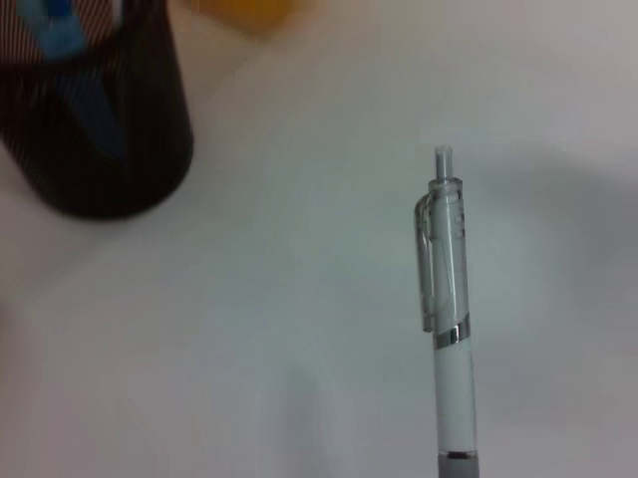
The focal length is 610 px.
Say the depth of the surface at (x=636, y=87). In centimetres, please.
31.8
I want to know how far the surface at (x=445, y=148) is from the camera. In centimetres, please.
29.2
Looking at this photo, what's the depth of the surface at (x=608, y=129)? In centimetres, please.
30.6
Please report the distance between the lens and the surface at (x=381, y=173). In centimetres, please.
28.8
Depth to the surface at (x=578, y=27), please. In centimetres, please.
33.2
